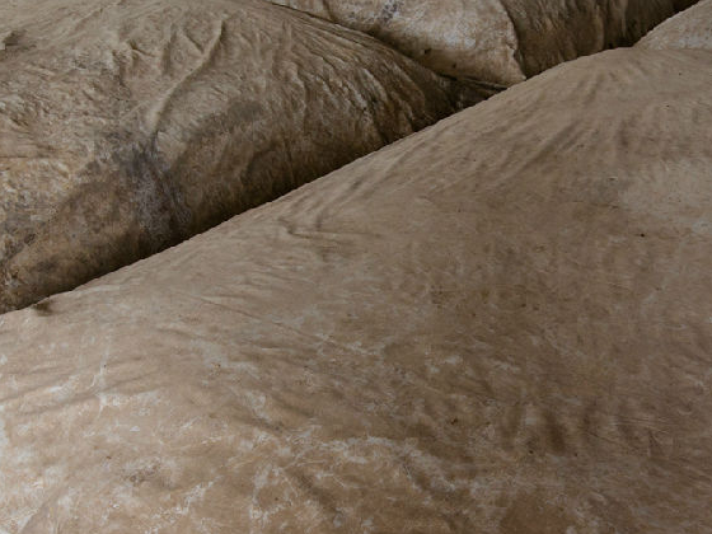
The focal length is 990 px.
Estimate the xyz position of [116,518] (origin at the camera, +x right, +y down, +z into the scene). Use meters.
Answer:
(-0.22, 0.23, 0.93)

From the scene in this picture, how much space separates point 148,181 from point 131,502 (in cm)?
99

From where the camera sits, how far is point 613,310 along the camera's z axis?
44.7 inches

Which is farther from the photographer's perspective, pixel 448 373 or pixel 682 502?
pixel 448 373

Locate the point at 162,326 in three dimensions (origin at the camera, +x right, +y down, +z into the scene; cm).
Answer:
(-21, 7, 112)

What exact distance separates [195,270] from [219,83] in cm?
79

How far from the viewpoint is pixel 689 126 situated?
154cm

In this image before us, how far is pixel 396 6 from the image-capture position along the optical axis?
2463mm

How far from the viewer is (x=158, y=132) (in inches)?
73.6

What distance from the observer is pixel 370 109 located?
7.05 feet

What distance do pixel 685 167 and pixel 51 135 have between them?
3.51ft

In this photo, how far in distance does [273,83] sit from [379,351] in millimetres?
1094

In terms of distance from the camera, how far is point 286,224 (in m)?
1.40

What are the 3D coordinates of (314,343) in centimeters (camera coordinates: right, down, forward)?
(-4, 8, 107)

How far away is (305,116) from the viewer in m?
2.04

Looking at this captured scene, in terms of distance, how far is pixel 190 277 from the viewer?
125 centimetres

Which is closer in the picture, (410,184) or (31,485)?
(31,485)

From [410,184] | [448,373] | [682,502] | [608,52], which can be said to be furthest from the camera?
[608,52]

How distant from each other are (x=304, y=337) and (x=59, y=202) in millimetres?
802

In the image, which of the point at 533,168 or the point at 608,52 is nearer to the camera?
the point at 533,168

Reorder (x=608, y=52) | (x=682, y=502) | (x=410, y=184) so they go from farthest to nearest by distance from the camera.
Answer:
1. (x=608, y=52)
2. (x=410, y=184)
3. (x=682, y=502)

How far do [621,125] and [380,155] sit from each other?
15.3 inches

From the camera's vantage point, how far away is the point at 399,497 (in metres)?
0.88
